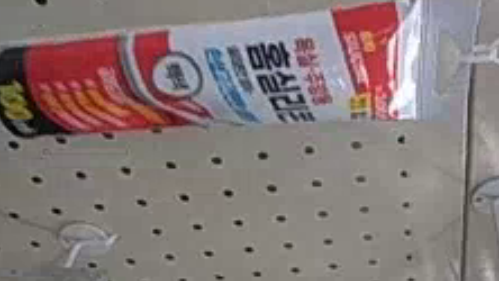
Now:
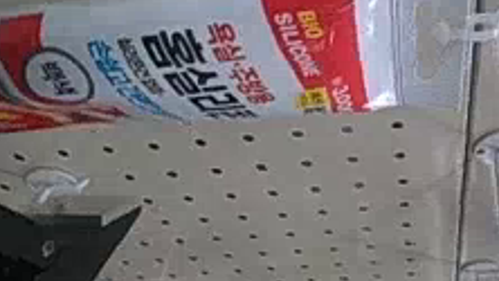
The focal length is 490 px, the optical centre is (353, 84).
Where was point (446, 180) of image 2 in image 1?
[447, 231]
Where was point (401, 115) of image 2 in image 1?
[409, 162]
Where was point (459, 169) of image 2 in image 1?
[460, 219]
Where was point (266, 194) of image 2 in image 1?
[282, 247]
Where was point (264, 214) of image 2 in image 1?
[278, 270]
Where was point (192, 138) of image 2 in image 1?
[221, 187]
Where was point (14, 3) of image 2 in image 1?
hidden
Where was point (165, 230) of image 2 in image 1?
out of view
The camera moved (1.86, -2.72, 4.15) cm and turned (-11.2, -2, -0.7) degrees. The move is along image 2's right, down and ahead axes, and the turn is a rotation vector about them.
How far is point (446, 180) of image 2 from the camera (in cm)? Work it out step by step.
In image 1: (447, 231)
Lens distortion: small
Corrected for the turn = (447, 231) rotated by (11.2, 2, 0.7) degrees = (460, 133)
Parallax in y = 133 − 180 = -47 px
Pixels from centre = 133 − 84 = 49 px
Depth = (focal length × move down − pixels from centre × move ahead) / parallax = (490 × (-2.72) − 49 × 4.15) / (-47) = (-1332.8 − 203.35) / (-47) = -1536.15 / (-47) = 32.7 cm
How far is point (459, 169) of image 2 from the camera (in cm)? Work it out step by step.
In image 1: (460, 219)
Lens distortion: small
Corrected for the turn = (460, 219) rotated by (11.2, 2, 0.7) degrees = (473, 122)
Parallax in y = 122 − 169 = -47 px
Pixels from centre = 122 − 84 = 38 px
Depth = (focal length × move down − pixels from centre × move ahead) / parallax = (490 × (-2.72) − 38 × 4.15) / (-47) = (-1332.8 − 157.7) / (-47) = -1490.5 / (-47) = 31.7 cm
